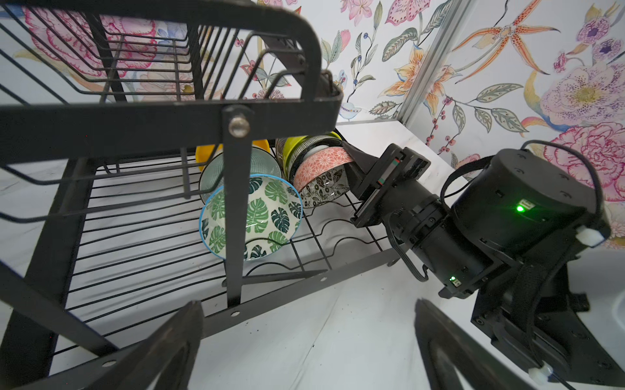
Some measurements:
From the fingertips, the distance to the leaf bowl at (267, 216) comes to 233 mm.
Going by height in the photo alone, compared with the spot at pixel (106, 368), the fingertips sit higher.
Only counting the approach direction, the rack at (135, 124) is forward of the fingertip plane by 15 mm.
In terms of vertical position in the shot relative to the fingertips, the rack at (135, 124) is further up.
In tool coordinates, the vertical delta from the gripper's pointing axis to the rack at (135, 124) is 73 mm up.
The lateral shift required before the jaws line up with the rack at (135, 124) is 58 mm to the left.
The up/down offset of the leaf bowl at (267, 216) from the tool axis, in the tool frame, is 87 mm down.
